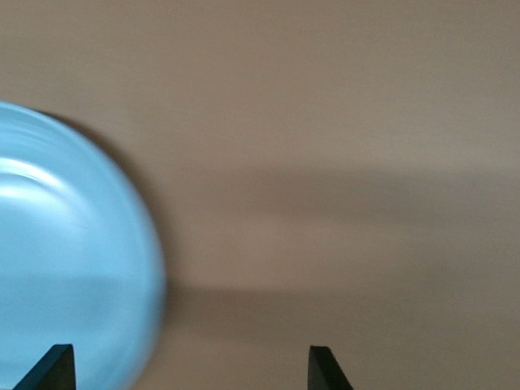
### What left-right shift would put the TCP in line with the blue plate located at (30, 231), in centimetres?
10.0cm left to line up with the blue plate located at (30, 231).

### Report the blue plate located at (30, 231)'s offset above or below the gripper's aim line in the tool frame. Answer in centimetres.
For the arm to point straight at the blue plate located at (30, 231), its up/down shift in the gripper frame is 4.8cm up.

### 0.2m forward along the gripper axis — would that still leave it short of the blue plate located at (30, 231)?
no

